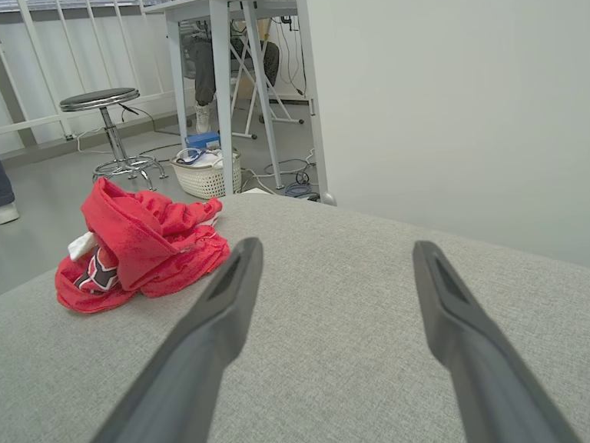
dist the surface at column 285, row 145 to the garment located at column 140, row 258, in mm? About 1971 mm apart.
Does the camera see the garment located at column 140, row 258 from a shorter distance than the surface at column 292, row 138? yes
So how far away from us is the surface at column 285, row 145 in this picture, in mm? 2238 mm from the camera.
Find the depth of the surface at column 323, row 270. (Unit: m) I'd estimate 0.373 m.
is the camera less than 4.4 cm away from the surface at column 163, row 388 no
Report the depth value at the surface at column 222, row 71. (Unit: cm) The surface at column 222, row 71 sits about 119.4 cm away.
